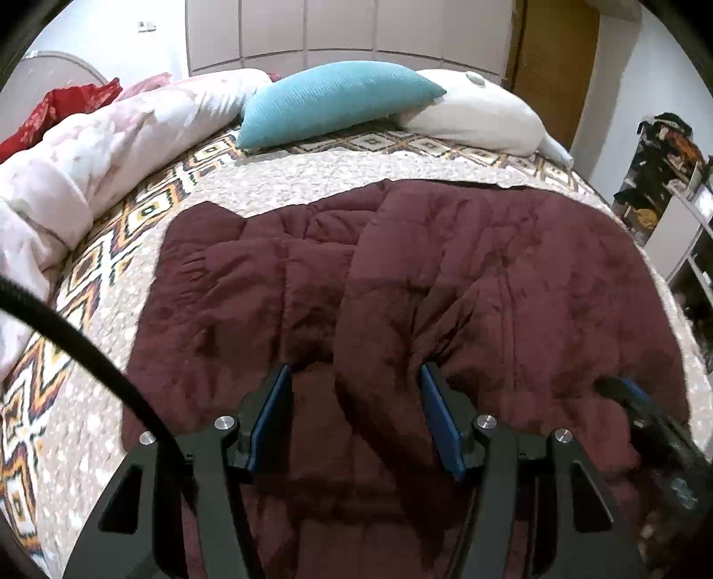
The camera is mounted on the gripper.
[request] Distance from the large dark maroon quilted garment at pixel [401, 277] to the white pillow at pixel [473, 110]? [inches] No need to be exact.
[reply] Approximately 22 inches
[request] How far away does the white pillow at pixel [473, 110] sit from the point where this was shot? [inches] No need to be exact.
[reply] Approximately 18 inches
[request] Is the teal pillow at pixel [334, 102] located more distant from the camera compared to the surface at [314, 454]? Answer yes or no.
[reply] Yes
